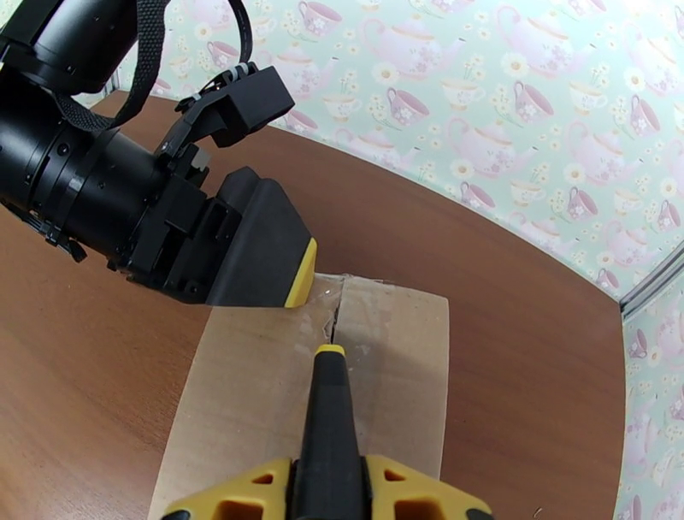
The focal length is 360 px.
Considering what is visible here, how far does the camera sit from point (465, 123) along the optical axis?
0.457 meters

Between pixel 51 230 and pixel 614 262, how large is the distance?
75.0cm

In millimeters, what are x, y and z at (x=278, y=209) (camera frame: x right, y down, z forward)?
(-23, -34, 154)

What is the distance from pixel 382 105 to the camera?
0.487 metres

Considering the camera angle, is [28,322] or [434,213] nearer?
[28,322]

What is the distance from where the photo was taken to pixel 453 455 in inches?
12.51

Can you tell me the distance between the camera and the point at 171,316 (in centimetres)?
34.1

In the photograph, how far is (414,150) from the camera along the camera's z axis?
528 millimetres

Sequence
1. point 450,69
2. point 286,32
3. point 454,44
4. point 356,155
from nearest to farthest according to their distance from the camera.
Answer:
point 454,44, point 450,69, point 286,32, point 356,155

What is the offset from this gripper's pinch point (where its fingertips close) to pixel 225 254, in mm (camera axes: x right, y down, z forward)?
(-46, -62, 55)

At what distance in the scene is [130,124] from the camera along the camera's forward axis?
19.70 inches

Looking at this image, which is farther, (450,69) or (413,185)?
(413,185)

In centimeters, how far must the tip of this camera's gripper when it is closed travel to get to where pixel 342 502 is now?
3.1

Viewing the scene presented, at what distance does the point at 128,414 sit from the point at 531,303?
0.509m

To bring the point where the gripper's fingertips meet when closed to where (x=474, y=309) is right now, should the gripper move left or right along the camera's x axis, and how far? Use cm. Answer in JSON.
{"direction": "right", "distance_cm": 17.7}

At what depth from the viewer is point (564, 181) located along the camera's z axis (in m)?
0.448

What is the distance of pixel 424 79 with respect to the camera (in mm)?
430

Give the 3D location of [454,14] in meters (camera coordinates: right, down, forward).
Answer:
(0.161, -0.353, 0.335)

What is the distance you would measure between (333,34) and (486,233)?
37.3 centimetres

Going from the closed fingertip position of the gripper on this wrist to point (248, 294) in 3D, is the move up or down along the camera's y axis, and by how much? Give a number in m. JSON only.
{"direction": "up", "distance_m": 0.046}

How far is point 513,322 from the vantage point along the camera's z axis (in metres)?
0.422

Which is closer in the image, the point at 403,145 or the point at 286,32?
the point at 286,32

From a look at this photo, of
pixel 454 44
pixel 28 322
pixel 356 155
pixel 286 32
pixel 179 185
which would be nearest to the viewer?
pixel 179 185

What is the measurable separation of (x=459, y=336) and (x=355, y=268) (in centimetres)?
14.5

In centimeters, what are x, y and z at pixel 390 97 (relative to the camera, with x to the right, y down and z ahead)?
(8.9, -27.9, 47.3)

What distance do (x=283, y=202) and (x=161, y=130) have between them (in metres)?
0.481

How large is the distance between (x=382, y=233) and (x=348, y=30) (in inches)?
11.87
